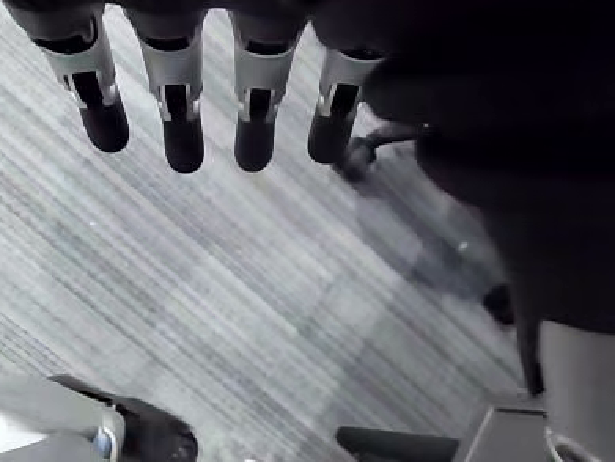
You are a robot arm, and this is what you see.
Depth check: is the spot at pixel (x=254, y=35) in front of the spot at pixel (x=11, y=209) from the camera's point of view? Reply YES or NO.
YES
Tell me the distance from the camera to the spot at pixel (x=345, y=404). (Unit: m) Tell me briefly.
Somewhere near 0.663m.
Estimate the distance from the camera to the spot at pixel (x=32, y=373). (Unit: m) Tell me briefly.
Roughly 0.520m.
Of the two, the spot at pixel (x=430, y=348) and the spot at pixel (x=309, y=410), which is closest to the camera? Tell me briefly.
The spot at pixel (x=309, y=410), it seems.
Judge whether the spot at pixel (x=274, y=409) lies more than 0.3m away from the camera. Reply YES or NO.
YES
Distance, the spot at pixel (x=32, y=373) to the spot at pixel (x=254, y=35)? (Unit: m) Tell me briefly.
I get 0.537m.
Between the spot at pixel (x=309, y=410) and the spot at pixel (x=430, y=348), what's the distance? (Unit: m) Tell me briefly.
My estimate is 0.218m.
